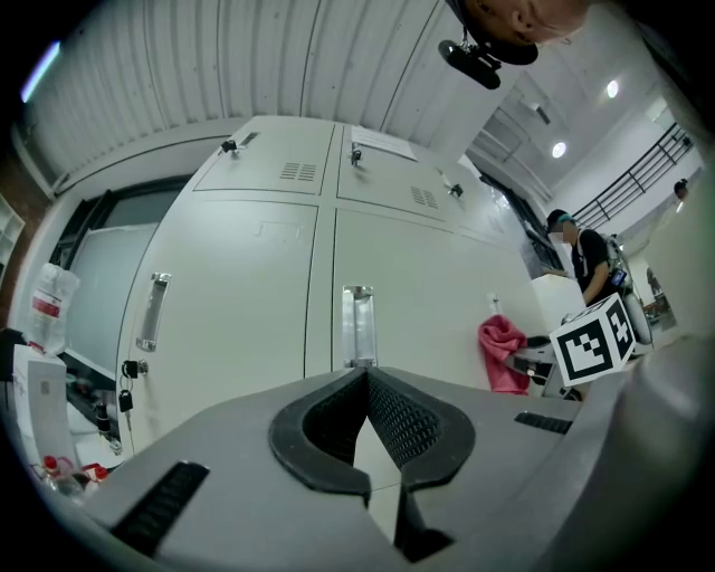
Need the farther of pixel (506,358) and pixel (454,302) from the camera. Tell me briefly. Comparing pixel (506,358) with pixel (454,302), the object at greater depth is pixel (454,302).
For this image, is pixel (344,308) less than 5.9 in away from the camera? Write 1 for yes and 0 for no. 0
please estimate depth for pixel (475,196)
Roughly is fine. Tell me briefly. The distance between the lens and pixel (475,196) is 19 in.
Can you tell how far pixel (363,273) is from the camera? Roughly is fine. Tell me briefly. Pixel (363,273) is at a depth of 10 in.
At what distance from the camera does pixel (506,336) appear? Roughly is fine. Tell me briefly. In this image, the depth of pixel (506,336) is roughly 8 in.
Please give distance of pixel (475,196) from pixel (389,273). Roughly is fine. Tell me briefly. Going straight from pixel (475,196) to pixel (389,273) covers 20 in.
